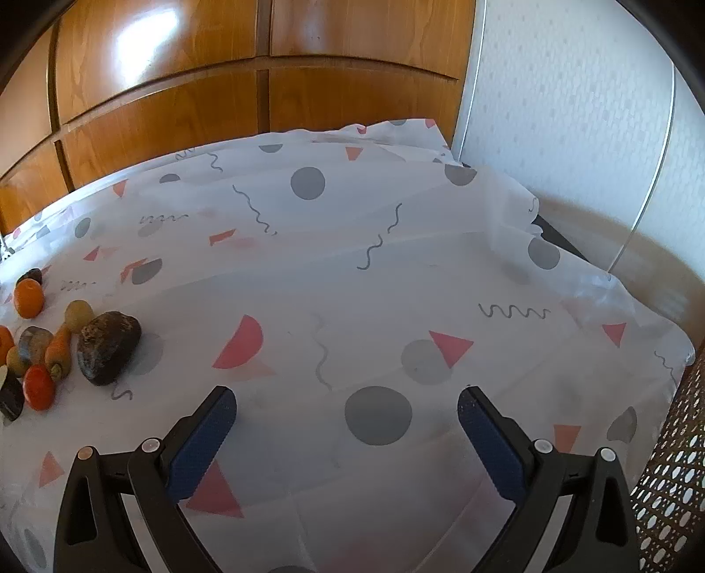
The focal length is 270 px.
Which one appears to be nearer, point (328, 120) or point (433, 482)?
point (433, 482)

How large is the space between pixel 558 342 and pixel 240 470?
0.203 meters

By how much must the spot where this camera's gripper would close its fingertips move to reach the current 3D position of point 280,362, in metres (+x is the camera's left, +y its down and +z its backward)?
(0.033, -0.009, -0.001)

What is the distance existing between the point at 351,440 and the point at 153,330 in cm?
13.0

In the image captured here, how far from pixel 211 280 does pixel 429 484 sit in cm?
17.2

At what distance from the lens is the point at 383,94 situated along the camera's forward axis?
35.9cm

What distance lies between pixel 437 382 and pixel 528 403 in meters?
0.056

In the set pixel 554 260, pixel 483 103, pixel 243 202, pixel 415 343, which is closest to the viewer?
pixel 415 343

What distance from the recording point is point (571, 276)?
16.6 cm

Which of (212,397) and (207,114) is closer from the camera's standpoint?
(212,397)

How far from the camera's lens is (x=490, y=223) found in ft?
0.666

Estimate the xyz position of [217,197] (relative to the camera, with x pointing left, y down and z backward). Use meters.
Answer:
(0.125, -0.108, -0.229)

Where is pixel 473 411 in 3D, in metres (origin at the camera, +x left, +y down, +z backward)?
(-0.049, 0.040, -0.091)

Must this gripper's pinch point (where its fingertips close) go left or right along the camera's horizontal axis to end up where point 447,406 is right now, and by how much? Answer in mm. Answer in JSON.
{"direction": "right", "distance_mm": 48}

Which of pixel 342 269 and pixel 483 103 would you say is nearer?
pixel 342 269

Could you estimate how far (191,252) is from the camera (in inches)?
7.35

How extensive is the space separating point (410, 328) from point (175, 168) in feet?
1.036

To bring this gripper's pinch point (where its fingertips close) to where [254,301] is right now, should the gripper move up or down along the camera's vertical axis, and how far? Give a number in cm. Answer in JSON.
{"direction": "up", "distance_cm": 4.0}

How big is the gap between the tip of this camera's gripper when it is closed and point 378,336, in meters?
0.032

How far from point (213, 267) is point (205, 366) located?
8.1 cm

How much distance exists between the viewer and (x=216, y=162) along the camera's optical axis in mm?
258

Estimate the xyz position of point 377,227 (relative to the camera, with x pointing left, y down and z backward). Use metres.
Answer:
(-0.026, -0.064, -0.211)

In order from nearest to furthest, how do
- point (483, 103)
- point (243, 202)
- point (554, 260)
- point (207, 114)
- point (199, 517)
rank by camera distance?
1. point (199, 517)
2. point (554, 260)
3. point (243, 202)
4. point (207, 114)
5. point (483, 103)

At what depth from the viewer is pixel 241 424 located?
10.6 centimetres

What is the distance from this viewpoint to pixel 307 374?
0.417ft

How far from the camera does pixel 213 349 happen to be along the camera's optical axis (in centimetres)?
13.2

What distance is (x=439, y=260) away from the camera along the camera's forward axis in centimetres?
19.2
